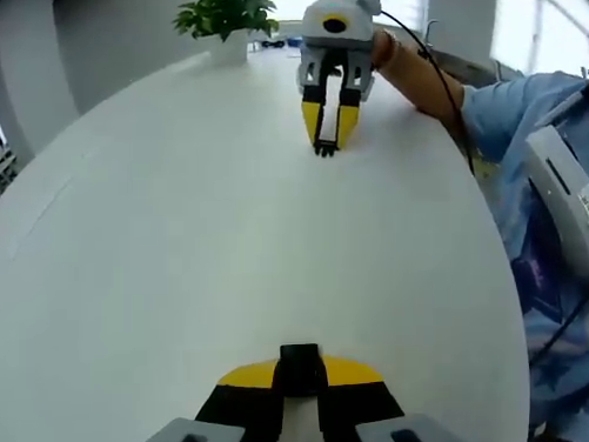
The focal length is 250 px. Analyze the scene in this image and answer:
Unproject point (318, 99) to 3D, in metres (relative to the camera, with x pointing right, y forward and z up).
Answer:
(0.026, 0.251, 0.134)

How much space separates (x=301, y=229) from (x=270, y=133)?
16.1 centimetres

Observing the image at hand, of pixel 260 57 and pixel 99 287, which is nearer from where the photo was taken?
pixel 99 287

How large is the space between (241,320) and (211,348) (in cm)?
2.5

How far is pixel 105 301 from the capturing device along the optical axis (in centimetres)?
14.2

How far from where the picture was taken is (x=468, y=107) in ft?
1.00

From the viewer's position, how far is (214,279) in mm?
156

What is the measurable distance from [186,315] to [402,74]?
0.40m

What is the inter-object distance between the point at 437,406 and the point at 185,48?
153.0 cm

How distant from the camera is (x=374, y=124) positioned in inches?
12.18

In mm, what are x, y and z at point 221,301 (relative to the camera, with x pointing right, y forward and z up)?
(-46, 145, -49)

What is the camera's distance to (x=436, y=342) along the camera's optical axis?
0.12 meters

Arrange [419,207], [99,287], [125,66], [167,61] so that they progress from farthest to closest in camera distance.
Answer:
[167,61] > [125,66] > [419,207] > [99,287]

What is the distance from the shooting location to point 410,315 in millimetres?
133

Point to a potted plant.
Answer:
(221, 14)

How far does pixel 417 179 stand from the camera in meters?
0.22

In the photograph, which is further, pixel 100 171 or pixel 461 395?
pixel 100 171

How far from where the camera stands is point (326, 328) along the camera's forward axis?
0.431 feet
